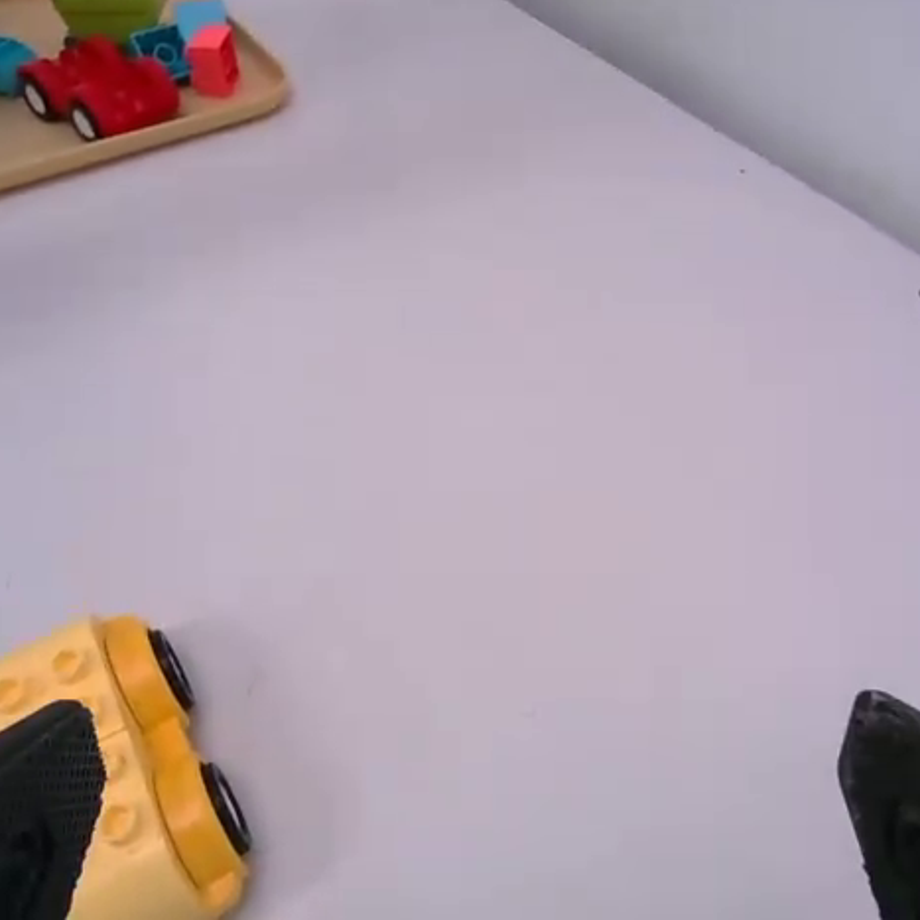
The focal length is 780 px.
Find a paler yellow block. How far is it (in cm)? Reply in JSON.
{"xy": [170, 846], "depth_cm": 19.0}
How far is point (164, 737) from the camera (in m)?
0.219
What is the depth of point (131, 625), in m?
0.232
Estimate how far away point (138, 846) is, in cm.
18.7
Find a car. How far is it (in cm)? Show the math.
Position in the image: (109, 91)
Edges: (28, 104), (166, 70)
Size in the image = √((166 − 28)² + (104 − 70)²) = 142 px
Actual size ≈ 8.9 cm
Distance = focal length × actual size ÷ size in the image = 780 × 8.9 ÷ 142 = 48.9 cm
